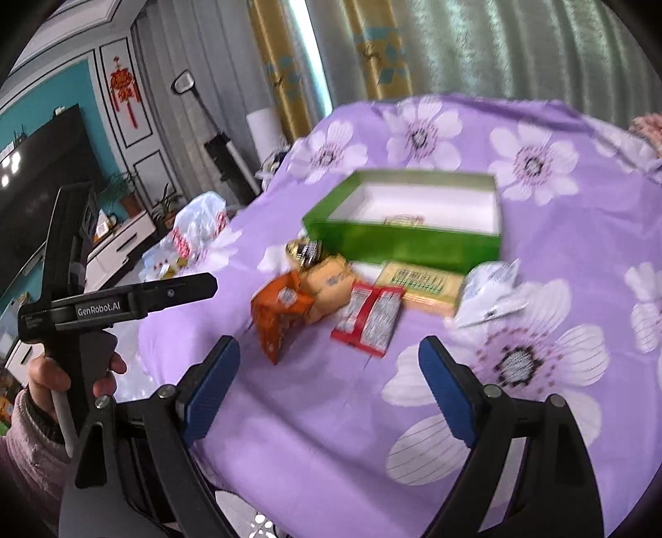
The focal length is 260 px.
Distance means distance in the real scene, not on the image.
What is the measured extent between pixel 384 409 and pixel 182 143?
2364 millimetres

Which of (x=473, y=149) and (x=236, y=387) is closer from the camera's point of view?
(x=236, y=387)

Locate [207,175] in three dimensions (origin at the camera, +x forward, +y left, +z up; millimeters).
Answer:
(1846, 1046, 793)

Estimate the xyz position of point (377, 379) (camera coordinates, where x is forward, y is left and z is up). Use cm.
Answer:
(21.6, -4.1, -10.1)

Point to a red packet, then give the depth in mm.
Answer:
(368, 319), 253 mm

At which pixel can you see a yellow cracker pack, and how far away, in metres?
(426, 286), 0.273 metres

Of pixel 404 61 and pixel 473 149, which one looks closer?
pixel 473 149

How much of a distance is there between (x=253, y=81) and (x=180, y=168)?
1275mm

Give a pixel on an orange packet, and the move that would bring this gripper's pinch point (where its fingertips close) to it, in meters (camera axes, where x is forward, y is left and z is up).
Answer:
(277,311), offset (0.118, 0.056, -0.004)

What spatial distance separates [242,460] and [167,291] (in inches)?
6.32

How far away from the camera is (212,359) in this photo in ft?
0.285

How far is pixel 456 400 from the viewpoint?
0.073 metres

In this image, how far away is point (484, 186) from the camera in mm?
365

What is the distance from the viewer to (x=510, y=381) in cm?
17.1

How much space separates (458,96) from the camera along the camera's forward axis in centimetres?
45.1

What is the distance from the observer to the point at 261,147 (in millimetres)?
1163

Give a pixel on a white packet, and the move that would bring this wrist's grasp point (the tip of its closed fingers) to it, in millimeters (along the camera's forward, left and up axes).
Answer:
(488,294), offset (85, -151, 13)

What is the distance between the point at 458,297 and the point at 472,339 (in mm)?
50

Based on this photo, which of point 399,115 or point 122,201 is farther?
point 122,201

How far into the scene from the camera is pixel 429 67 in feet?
2.298

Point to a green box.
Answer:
(406, 244)

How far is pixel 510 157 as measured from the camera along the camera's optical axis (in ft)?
1.425
